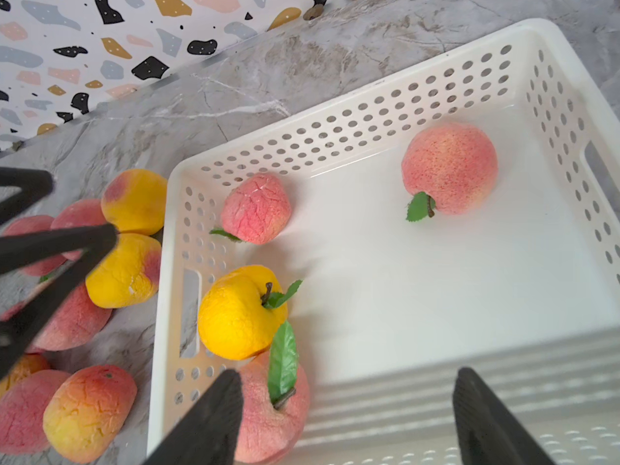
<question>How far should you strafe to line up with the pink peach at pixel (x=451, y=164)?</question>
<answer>Right 7.2 cm.</answer>
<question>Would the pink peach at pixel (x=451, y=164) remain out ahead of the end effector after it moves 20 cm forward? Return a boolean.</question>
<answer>False</answer>
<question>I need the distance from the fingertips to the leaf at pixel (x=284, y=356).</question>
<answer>Roughly 16.2 cm.</answer>
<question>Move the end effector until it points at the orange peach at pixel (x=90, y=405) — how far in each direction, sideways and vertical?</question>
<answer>Left 22.1 cm, then down 18.7 cm.</answer>
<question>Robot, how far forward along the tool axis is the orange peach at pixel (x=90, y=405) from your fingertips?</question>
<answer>Roughly 11.5 cm.</answer>
